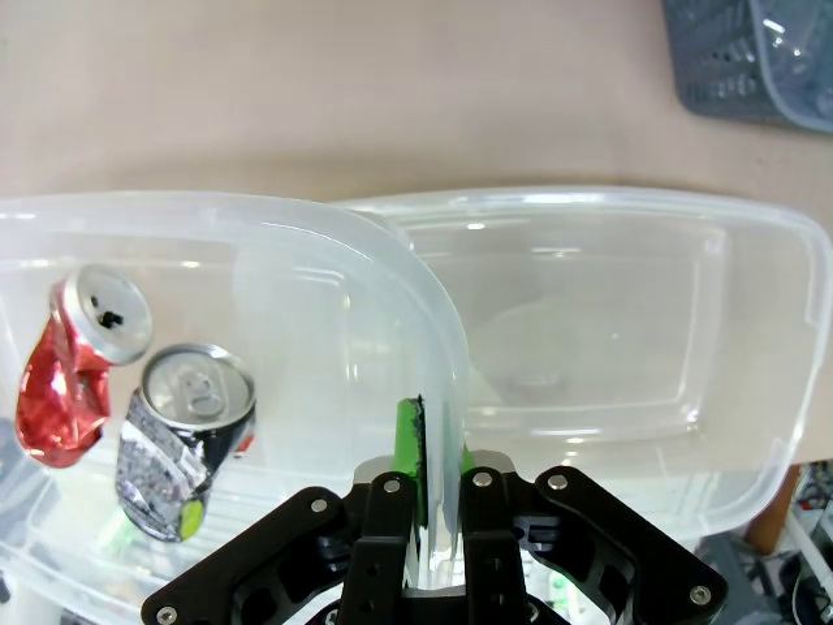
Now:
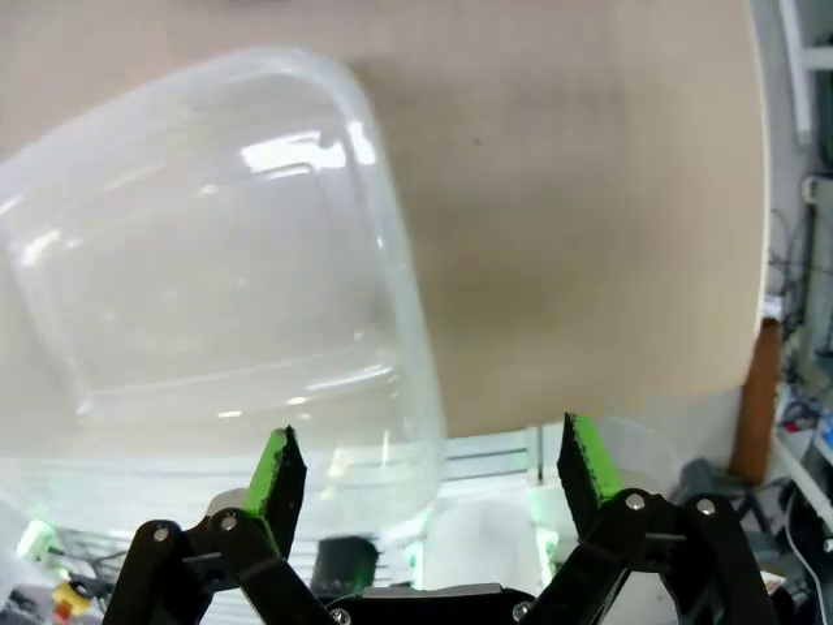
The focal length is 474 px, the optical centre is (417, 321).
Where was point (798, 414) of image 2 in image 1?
[812, 495]
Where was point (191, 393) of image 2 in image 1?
[516, 423]
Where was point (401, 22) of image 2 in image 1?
[768, 178]
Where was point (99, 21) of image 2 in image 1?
[535, 57]
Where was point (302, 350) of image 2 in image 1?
[635, 399]
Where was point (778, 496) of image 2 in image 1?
[780, 569]
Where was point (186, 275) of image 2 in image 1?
[566, 322]
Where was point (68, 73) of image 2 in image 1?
[486, 91]
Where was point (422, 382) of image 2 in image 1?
[701, 431]
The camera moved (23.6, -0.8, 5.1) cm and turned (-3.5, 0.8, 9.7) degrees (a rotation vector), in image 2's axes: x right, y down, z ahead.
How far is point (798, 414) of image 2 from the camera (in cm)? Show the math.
Same point in image 1: (812, 495)
Lens distortion: too large to triangulate
Depth by eye ≈ 127.5 cm
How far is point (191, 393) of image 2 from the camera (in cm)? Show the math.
Same point in image 1: (516, 423)
Lens distortion: too large to triangulate
Depth by eye ≈ 30.1 cm
